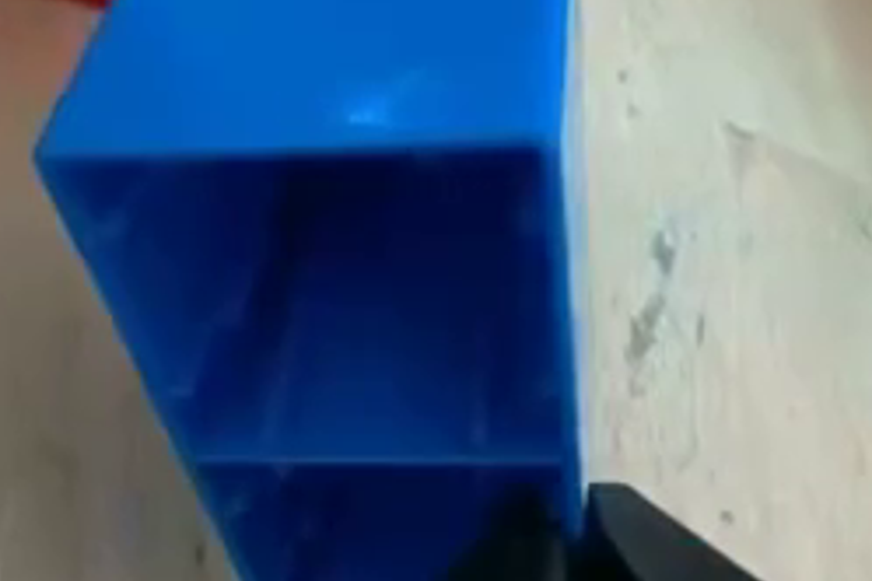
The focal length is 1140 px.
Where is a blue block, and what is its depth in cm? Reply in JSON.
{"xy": [302, 138], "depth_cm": 7.5}
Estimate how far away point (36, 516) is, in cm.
10.9
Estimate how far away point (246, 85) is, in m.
0.08
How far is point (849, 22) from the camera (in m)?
0.28
